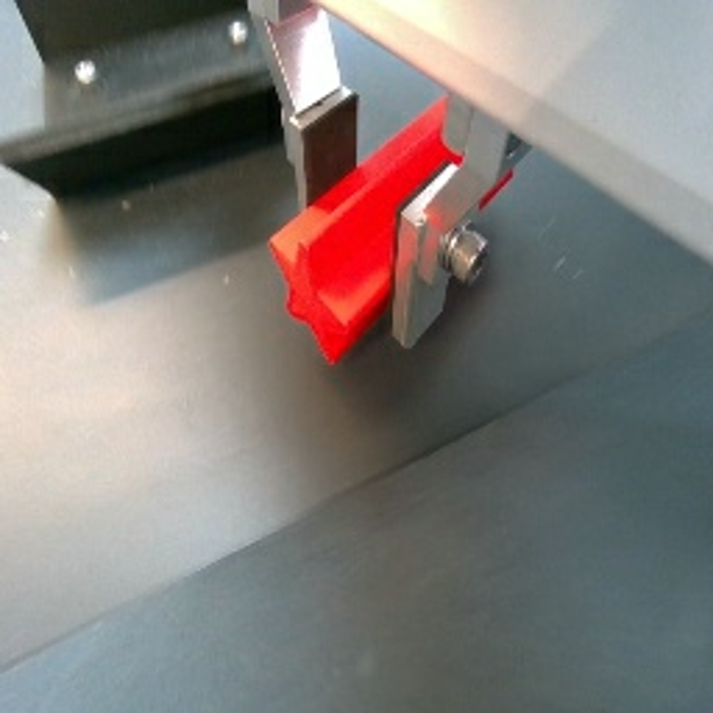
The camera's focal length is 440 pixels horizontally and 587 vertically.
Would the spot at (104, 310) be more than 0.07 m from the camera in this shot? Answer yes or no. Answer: yes
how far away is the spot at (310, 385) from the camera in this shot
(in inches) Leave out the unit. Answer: 6.0
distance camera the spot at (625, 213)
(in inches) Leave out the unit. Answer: 7.3
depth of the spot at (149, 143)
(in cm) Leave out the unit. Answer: 17.4
